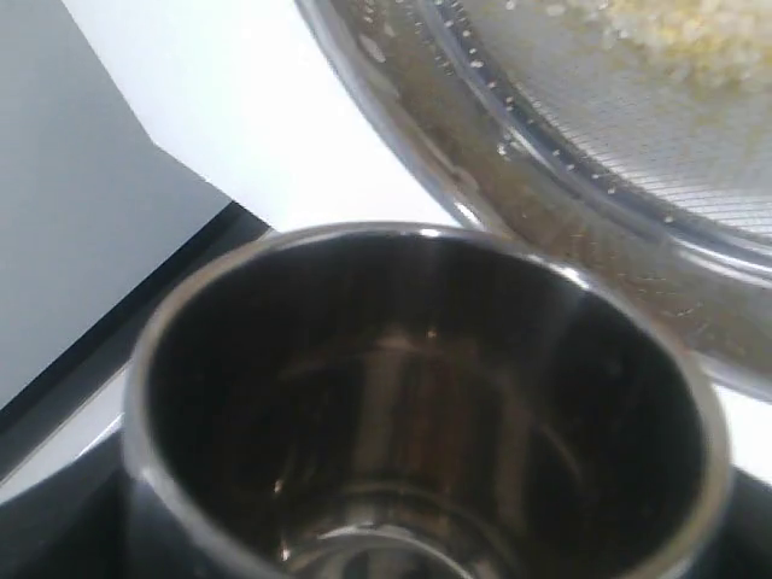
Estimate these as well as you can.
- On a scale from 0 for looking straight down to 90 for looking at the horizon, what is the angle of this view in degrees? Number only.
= 74
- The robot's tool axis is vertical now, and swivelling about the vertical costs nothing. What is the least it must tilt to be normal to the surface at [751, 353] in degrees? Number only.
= 82
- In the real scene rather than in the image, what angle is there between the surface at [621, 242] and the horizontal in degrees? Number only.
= 86
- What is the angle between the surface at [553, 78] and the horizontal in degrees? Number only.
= 5
